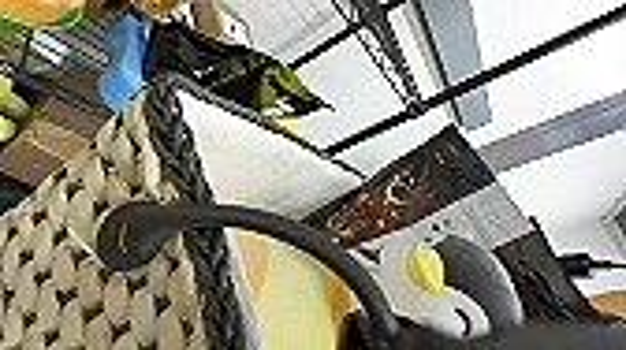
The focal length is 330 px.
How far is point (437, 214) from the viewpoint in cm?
37.8

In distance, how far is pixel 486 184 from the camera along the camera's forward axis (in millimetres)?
368

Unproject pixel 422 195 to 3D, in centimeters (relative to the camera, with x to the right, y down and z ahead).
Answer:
(13.2, 1.3, 38.6)

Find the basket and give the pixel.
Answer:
(76, 269)

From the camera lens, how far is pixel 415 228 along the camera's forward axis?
383mm

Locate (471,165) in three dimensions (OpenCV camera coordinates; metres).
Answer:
(0.183, -0.021, 0.375)

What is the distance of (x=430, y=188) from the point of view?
384 millimetres

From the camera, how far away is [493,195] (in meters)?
0.366

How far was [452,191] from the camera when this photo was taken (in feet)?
1.233

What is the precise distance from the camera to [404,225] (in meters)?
0.387

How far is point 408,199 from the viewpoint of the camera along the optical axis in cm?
39.0

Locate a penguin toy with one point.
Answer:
(456, 281)
